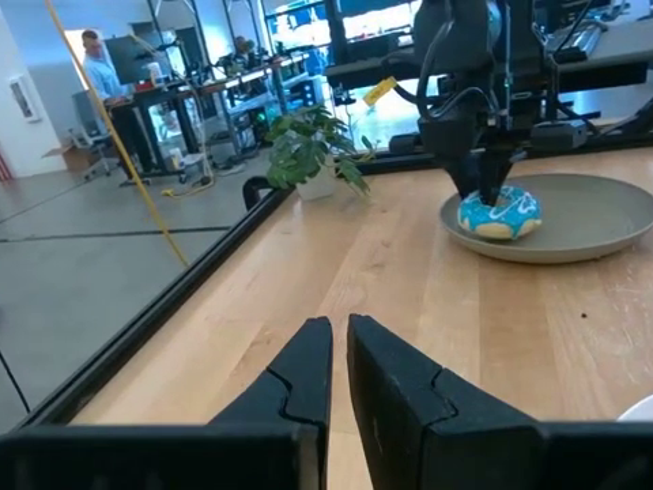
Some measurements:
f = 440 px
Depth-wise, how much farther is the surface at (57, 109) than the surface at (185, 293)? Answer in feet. Approximately 14.7 ft
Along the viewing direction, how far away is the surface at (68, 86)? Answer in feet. Approximately 16.6 ft
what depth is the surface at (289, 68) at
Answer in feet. Approximately 14.3 ft
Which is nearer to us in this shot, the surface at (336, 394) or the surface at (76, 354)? The surface at (336, 394)
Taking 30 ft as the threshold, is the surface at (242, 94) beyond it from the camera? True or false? False
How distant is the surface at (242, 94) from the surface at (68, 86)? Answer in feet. Approximately 8.1 ft
